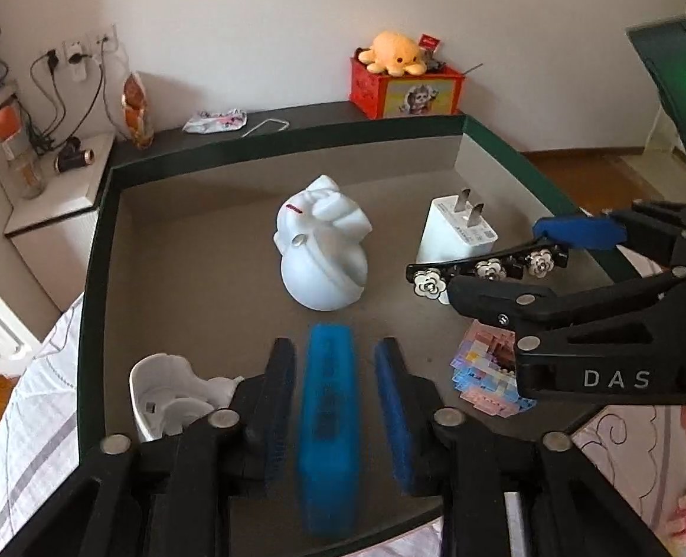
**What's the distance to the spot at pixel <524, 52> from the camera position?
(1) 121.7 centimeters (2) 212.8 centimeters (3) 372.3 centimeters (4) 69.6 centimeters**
1

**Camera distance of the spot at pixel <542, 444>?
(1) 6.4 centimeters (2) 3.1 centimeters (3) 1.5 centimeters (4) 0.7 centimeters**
1

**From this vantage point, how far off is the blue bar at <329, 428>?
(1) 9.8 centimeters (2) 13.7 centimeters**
2

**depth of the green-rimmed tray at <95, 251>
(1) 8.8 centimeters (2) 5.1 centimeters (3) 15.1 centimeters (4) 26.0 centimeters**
3

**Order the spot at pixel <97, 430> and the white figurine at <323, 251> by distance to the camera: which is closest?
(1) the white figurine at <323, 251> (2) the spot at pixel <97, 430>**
2

